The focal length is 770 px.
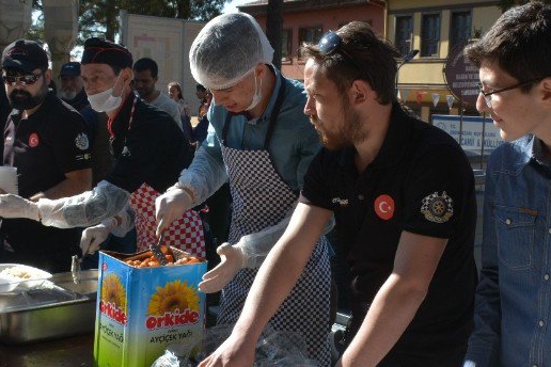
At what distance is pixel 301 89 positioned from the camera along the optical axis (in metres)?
2.57

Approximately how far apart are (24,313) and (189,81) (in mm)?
11914

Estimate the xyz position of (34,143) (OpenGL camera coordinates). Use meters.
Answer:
(-1.09, 0.18, -3.46)

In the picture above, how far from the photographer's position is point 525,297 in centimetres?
170

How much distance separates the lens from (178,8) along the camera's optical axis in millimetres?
21436

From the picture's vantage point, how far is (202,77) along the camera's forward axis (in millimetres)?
2493

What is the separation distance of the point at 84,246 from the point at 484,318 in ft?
5.39

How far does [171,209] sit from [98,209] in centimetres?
41

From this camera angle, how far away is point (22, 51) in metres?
3.47

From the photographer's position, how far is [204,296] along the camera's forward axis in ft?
7.01

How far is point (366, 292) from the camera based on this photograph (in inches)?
79.7

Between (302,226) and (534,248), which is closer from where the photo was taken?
(534,248)

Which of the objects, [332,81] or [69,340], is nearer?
[332,81]

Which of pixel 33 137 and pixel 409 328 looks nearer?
pixel 409 328

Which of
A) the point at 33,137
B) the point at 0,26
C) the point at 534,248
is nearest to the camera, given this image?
the point at 534,248

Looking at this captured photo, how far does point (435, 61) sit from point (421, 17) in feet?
5.78

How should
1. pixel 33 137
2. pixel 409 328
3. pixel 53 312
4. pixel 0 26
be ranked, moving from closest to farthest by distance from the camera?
pixel 409 328 → pixel 53 312 → pixel 33 137 → pixel 0 26

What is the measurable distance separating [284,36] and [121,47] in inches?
1313

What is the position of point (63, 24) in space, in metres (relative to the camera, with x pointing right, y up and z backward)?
(-2.69, 2.03, -9.68)

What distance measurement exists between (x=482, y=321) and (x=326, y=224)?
0.47m

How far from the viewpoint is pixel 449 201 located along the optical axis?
174 centimetres

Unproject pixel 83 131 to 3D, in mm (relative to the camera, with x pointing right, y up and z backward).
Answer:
(-873, 236, -3488)

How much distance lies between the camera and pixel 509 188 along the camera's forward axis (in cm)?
175
